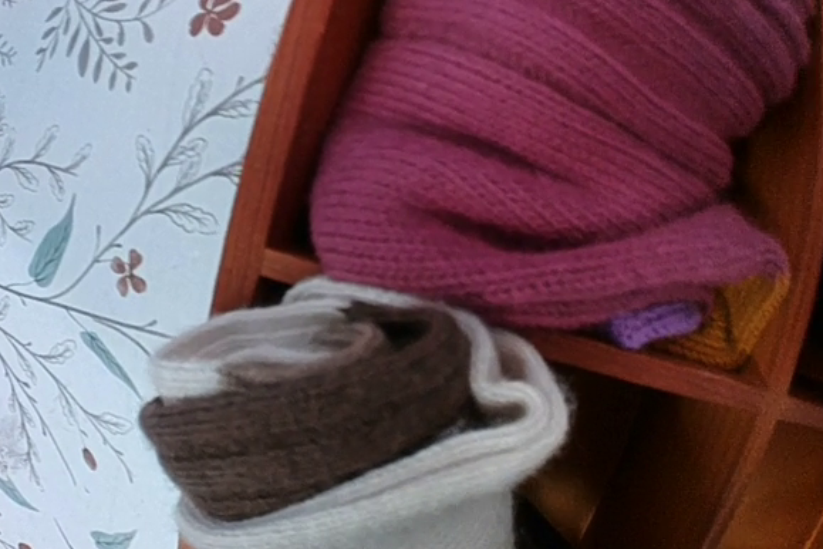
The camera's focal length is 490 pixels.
gripper aim correction toward the magenta knitted roll at pixel (525, 169) ... Right 18 millimeters, then up 73 millimeters
estimated depth of the magenta knitted roll at pixel (525, 169) ... 60 millimeters
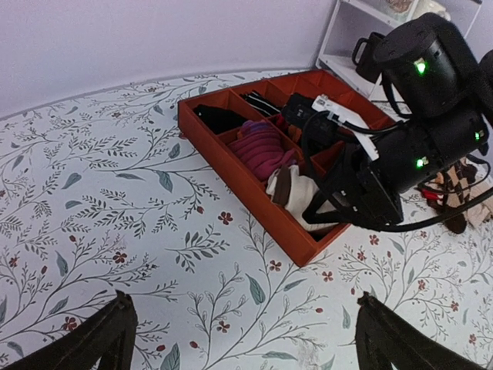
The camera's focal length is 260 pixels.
estimated depth of the orange-red divided tray at pixel (300, 246) ... 261 millimeters
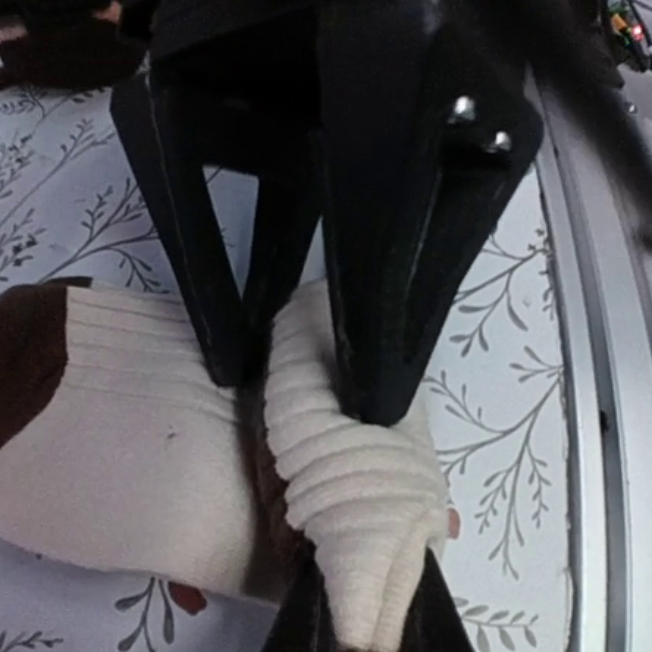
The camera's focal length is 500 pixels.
estimated depth of the brown fabric at pixel (5, 367) ... 106 millimeters
